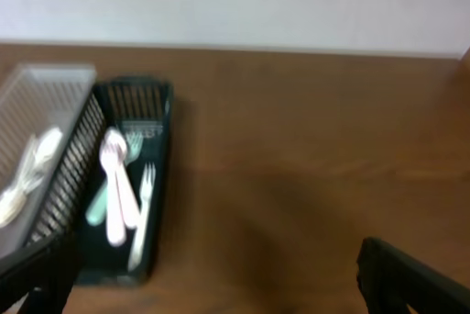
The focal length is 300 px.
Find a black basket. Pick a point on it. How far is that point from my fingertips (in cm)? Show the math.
Where the fingertips would meet: at (216, 256), depth ≈ 9.5 cm
Black basket: at (129, 102), depth ≈ 47.4 cm
Forward = object depth − fingertip depth = 47.4 − 9.5 = 37.9 cm
Right of the fingertips ≈ -14.0 cm
Down from the fingertips ≈ -10.7 cm
Straight-line distance = √(forward² + right² + down²) = √(37.9² + (-14.0)² + (-10.7)²) = 41.8 cm
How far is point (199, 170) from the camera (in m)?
0.453
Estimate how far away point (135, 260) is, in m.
0.351
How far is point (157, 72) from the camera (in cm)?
61.4
